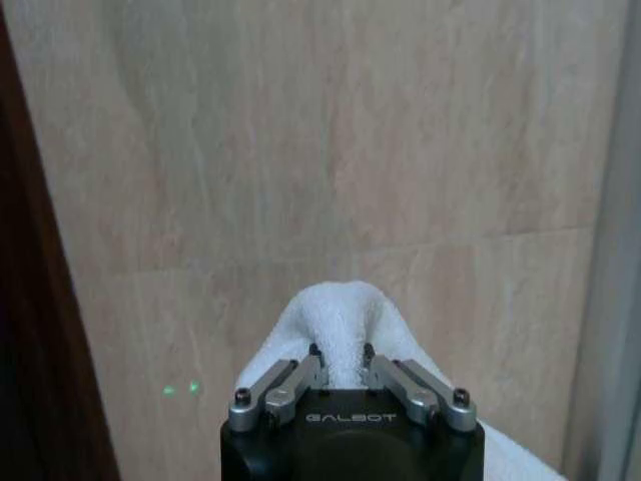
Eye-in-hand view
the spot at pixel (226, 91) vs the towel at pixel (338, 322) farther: the spot at pixel (226, 91)
